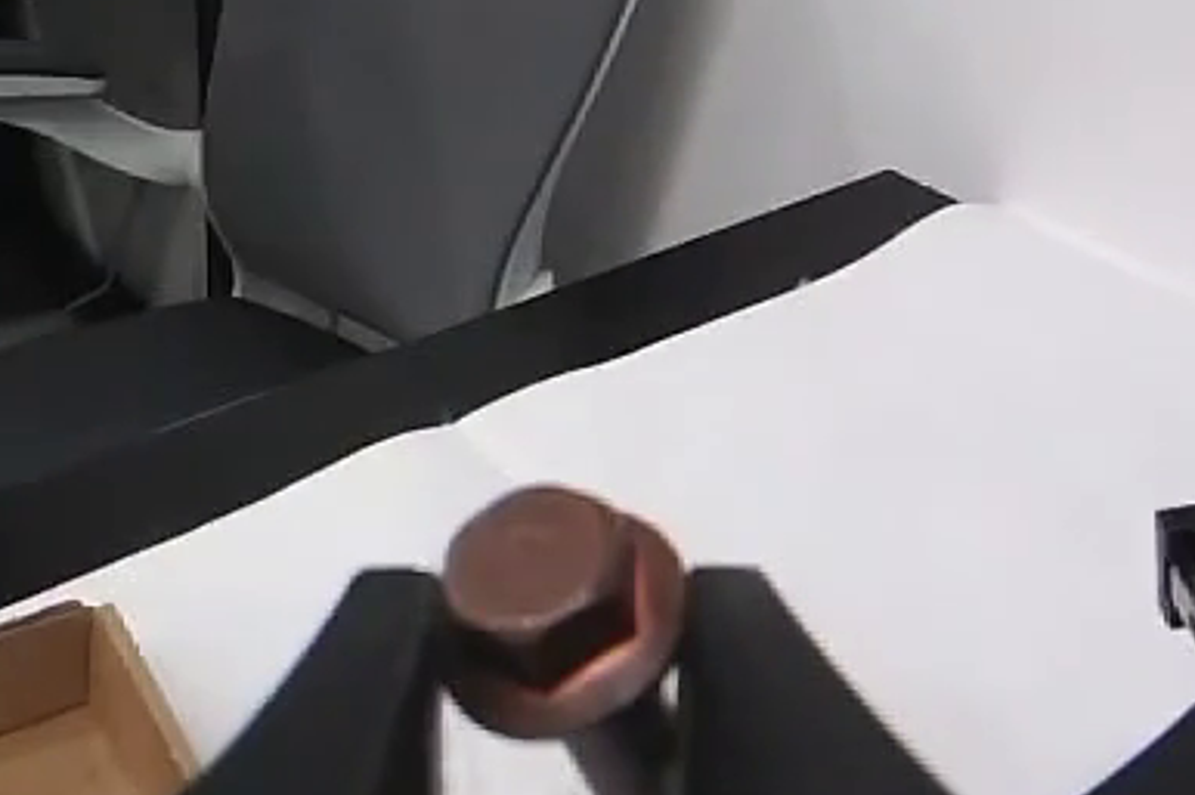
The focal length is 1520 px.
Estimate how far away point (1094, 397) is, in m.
0.709
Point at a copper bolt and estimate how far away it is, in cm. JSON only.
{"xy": [568, 595], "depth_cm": 10.8}
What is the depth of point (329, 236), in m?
1.185
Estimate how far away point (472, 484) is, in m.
0.633
